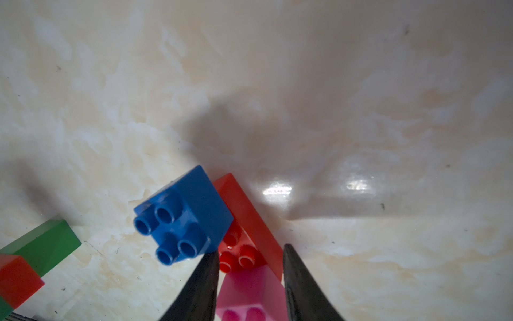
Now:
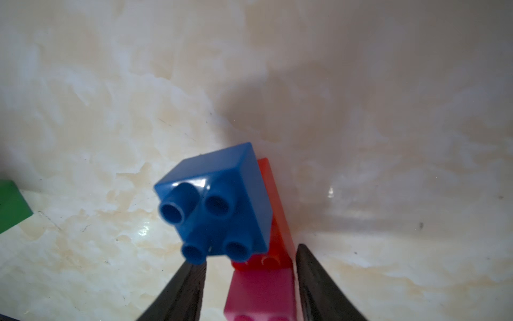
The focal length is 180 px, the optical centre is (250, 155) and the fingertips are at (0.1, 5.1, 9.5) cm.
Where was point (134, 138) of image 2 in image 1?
[133, 171]
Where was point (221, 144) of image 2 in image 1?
[192, 164]
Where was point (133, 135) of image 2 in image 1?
[132, 170]
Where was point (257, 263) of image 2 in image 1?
[237, 264]
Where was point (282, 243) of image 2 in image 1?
[252, 243]
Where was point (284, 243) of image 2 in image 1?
[255, 243]
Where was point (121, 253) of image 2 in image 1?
[147, 268]
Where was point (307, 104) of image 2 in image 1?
[247, 118]
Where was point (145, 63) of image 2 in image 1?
[127, 114]
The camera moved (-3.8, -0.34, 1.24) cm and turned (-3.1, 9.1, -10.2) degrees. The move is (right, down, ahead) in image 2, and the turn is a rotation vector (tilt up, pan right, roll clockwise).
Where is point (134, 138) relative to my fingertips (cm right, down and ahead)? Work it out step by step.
Same point in image 1: (133, 171)
Lens distortion: small
Corrected for the turn = (133, 171) rotated by (3.1, -9.1, 10.2) degrees = (87, 136)
Parallax in x = 87 − 134 = -47 px
Pixels from centre = 87 − 250 = -163 px
Depth = (focal length × move right − pixels from centre × move ahead) ÷ parallax = (180 × (-3.8) − (-163) × 1.24) ÷ (-47) = (-684 − (-202.12)) ÷ (-47) = -481.88 ÷ (-47) = 10.3 cm
Right of the camera = (x − centre x) × depth ÷ focal length = (134 − 250) × 10.3 ÷ 180 = -6.6 cm
Down from the camera = (y − centre y) × depth ÷ focal length = (138 − 155) × 10.3 ÷ 180 = -1.0 cm
From the fingertips = (right, down, depth) − fingertips = (-6.6, -1.0, 10.3) − (0.1, 5.1, 9.5) = (-6.7, -6.1, 0.8) cm
Between the fingers? no
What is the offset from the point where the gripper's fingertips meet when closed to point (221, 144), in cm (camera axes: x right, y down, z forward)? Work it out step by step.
Same point in image 1: (192, 164)
Lens distortion: small
Corrected for the turn = (192, 164) rotated by (3.1, -9.1, 10.2) degrees = (159, 141)
Parallax in x = 159 − 221 = -62 px
Pixels from centre = 159 − 250 = -91 px
Depth = (focal length × move right − pixels from centre × move ahead) ÷ parallax = (180 × (-3.8) − (-91) × 1.24) ÷ (-62) = (-684 − (-112.84)) ÷ (-62) = -571.16 ÷ (-62) = 9.2 cm
Right of the camera = (x − centre x) × depth ÷ focal length = (221 − 250) × 9.2 ÷ 180 = -1.5 cm
Down from the camera = (y − centre y) × depth ÷ focal length = (144 − 155) × 9.2 ÷ 180 = -0.6 cm
From the fingertips = (right, down, depth) − fingertips = (-1.5, -0.6, 9.2) − (0.1, 5.1, 9.5) = (-1.6, -5.7, -0.3) cm
Between the fingers? no
